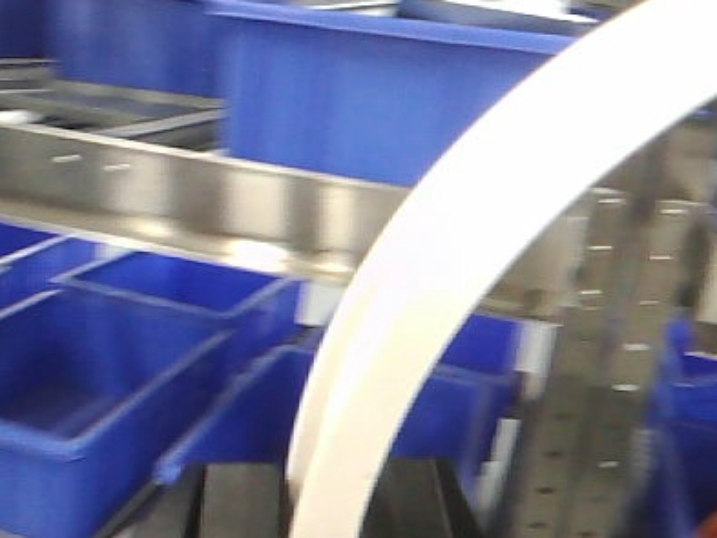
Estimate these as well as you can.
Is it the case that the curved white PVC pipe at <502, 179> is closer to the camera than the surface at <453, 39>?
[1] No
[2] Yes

2

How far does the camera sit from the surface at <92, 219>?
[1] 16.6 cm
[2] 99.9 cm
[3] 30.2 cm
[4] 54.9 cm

2

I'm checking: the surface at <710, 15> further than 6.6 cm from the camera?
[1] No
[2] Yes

2

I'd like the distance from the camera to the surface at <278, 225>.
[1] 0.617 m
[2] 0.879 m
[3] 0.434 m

2

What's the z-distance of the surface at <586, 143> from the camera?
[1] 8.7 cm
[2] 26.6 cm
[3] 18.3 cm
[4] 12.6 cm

1

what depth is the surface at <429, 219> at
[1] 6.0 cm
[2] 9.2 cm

2

